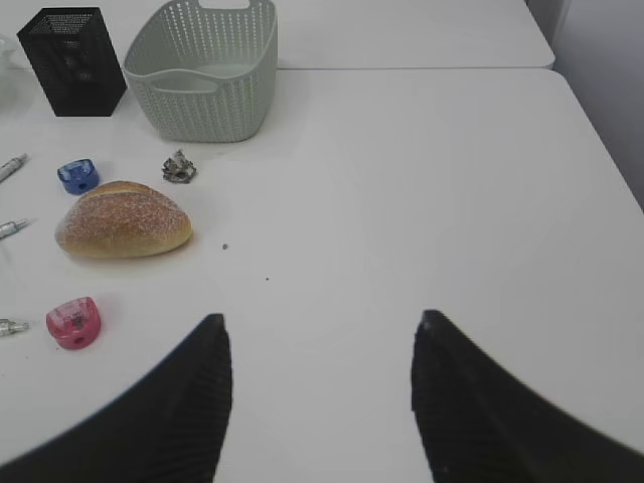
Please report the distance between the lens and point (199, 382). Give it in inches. From the viewpoint of this photo, point (199, 382) is 3.6 in away.
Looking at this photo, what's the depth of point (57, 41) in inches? The estimated depth of point (57, 41) from the camera is 22.1 in.
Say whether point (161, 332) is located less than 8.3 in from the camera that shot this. no
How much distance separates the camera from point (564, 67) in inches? The depth of point (564, 67) is 31.4 in.
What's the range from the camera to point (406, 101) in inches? In this image, the depth of point (406, 101) is roughly 25.2 in.
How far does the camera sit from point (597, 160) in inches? The scene depth at point (597, 160) is 21.6 in.
